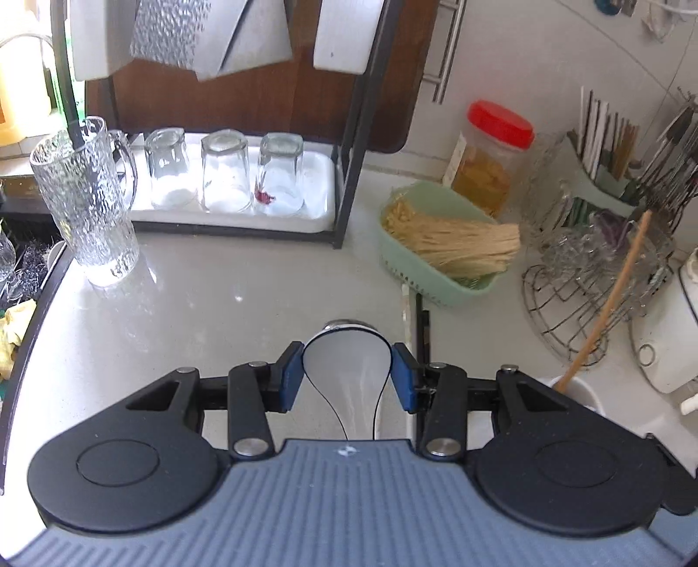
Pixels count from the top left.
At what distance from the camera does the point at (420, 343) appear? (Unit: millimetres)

308 millimetres.

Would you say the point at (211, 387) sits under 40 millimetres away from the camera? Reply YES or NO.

NO.

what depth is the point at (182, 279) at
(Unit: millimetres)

302 millimetres.

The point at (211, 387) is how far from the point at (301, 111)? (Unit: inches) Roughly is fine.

13 inches.

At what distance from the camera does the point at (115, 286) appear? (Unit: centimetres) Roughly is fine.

28 centimetres.

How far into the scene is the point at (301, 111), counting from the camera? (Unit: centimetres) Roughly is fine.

33 centimetres.

